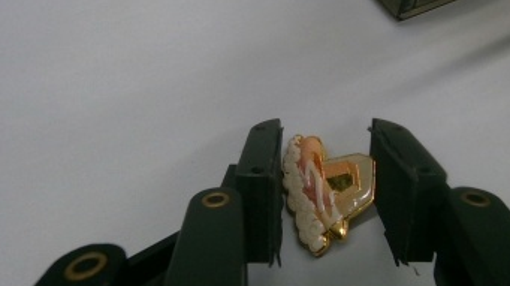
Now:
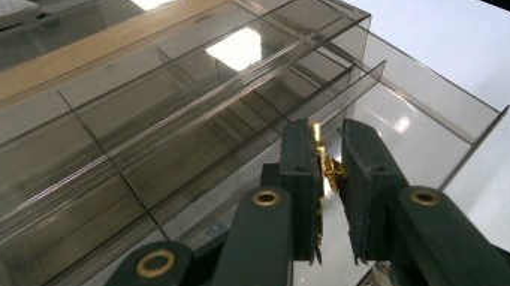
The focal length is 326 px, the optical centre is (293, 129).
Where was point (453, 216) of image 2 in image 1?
on the gripper
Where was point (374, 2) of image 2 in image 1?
out of view
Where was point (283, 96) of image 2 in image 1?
out of view
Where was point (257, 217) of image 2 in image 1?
on the gripper
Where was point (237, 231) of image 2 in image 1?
on the gripper
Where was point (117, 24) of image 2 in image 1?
out of view
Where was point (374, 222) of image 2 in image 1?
on the gripper
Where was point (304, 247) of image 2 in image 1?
on the gripper
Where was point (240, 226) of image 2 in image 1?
on the gripper
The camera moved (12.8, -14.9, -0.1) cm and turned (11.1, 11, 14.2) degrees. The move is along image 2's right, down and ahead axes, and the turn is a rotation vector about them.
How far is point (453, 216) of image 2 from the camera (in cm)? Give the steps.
Same point in image 1: it moves with the camera, so can't triangulate
Depth ≈ 6.3 cm
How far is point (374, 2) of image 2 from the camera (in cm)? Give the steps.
Same point in image 1: out of view, so can't triangulate
Depth ≈ 40.0 cm
